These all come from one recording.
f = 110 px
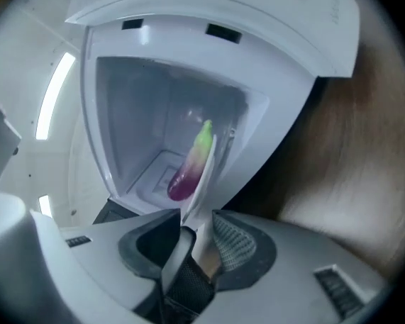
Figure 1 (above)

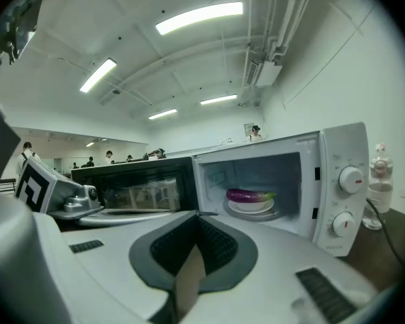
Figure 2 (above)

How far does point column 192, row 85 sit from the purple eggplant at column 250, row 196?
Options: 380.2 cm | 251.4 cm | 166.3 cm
380.2 cm
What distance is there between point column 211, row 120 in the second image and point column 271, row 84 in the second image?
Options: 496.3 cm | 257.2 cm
257.2 cm
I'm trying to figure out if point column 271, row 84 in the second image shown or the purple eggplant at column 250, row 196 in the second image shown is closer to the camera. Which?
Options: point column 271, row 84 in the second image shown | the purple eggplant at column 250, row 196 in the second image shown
the purple eggplant at column 250, row 196 in the second image shown
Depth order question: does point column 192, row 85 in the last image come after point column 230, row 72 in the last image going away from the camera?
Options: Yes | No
Yes
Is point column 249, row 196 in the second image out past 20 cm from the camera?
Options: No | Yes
Yes
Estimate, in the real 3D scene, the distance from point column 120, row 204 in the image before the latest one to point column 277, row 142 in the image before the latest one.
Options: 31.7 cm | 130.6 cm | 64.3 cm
31.7 cm
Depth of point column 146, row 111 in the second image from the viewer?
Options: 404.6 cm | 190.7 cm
404.6 cm
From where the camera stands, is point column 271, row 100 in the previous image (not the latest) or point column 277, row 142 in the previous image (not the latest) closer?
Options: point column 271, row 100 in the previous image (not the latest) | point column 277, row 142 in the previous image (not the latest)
point column 271, row 100 in the previous image (not the latest)
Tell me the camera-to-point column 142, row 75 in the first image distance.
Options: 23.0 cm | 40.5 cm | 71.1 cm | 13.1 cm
13.1 cm
